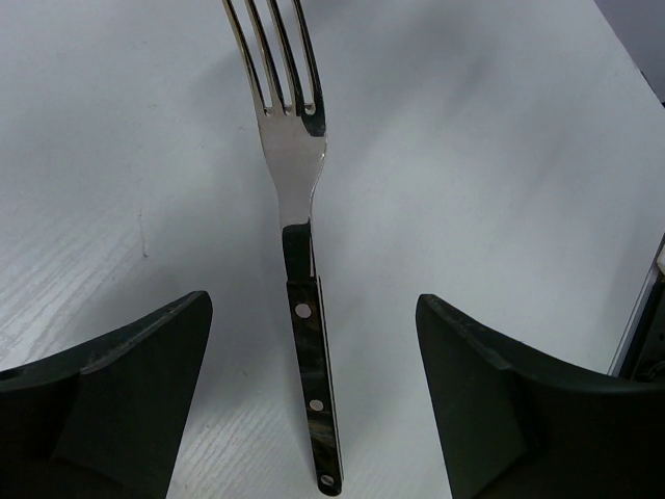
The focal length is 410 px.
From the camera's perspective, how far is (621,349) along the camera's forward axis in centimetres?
30.8

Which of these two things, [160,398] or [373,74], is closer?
[160,398]

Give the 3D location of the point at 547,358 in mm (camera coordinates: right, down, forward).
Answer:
(47, 22, 87)

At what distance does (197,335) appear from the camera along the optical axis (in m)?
0.135

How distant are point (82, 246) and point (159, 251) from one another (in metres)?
0.029

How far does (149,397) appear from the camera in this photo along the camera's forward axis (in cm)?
9.9

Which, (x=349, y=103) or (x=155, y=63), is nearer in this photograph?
(x=155, y=63)

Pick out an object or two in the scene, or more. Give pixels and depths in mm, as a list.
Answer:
- dark riveted handle (311, 359): 156 mm

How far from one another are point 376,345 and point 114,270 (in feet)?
0.431

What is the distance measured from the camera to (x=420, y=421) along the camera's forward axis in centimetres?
22.4

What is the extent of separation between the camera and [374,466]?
0.209 m

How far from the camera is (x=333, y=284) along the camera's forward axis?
0.210 metres

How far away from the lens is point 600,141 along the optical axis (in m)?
0.323

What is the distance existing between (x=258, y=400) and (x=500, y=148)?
221mm

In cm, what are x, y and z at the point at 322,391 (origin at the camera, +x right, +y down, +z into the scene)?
(-0.2, 5.4, 16.2)

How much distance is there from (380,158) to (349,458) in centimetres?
16.1

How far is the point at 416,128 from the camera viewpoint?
0.799ft

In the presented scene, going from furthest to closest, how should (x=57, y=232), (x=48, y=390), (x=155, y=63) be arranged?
(x=155, y=63) > (x=57, y=232) > (x=48, y=390)
